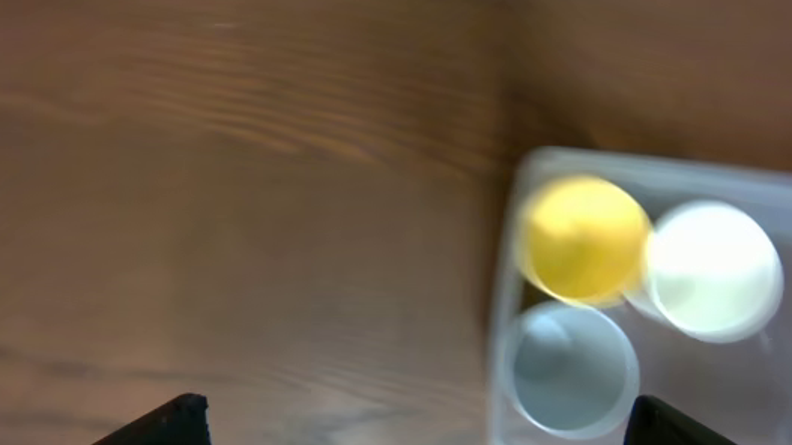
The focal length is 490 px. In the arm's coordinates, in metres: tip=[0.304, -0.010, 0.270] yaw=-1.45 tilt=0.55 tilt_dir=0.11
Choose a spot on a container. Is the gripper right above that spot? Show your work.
Container: pixel (783, 388)
Where the gripper would land: (404, 329)
Error right in the image ≈ 0.292 m
Error up in the image ≈ -0.042 m
Image right, in the arm's axes = (cos(yaw), sin(yaw)) = (cos(-1.45), sin(-1.45)) = (0.121, -0.993)
Image up, in the arm's axes = (-sin(yaw), cos(yaw)) = (0.993, 0.121)
Move = error right * image right + error up * image up = 0.292 * (0.121, -0.993) + (-0.042) * (0.993, 0.121) = (-0.006, -0.295) m
Goal = tip + move = (0.304, -0.010) + (-0.006, -0.295) = (0.298, -0.305) m
Distance to move = sqrt((-0.006)^2 + (-0.295)^2) = 0.295 m
Lined up (within 0.02 m)? 0.295 >= 0.02, so no
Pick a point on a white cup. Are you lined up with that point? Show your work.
White cup: pixel (713, 262)
Where the gripper would land: (404, 329)
Error right in the image ≈ 0.179 m
Error up in the image ≈ 0.048 m
Image right, in the arm's axes = (cos(yaw), sin(yaw)) = (cos(-1.45), sin(-1.45)) = (0.121, -0.993)
Image up, in the arm's axes = (-sin(yaw), cos(yaw)) = (0.993, 0.121)
Move = error right * image right + error up * image up = 0.179 * (0.121, -0.993) + 0.048 * (0.993, 0.121) = (0.069, -0.172) m
Goal = tip + move = (0.304, -0.010) + (0.069, -0.172) = (0.373, -0.182) m
Distance to move = sqrt(0.069^2 + (-0.172)^2) = 0.185 m
Lined up (within 0.02 m)? 0.185 >= 0.02, so no
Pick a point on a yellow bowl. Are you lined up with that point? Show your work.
Yellow bowl: pixel (585, 224)
Where the gripper would land: (404, 329)
Error right in the image ≈ 0.109 m
Error up in the image ≈ 0.070 m
Image right, in the arm's axes = (cos(yaw), sin(yaw)) = (cos(-1.45), sin(-1.45)) = (0.121, -0.993)
Image up, in the arm's axes = (-sin(yaw), cos(yaw)) = (0.993, 0.121)
Move = error right * image right + error up * image up = 0.109 * (0.121, -0.993) + 0.070 * (0.993, 0.121) = (0.083, -0.100) m
Goal = tip + move = (0.304, -0.010) + (0.083, -0.100) = (0.387, -0.110) m
Distance to move = sqrt(0.083^2 + (-0.100)^2) = 0.130 m
Lined up (within 0.02 m)? 0.130 >= 0.02, so no
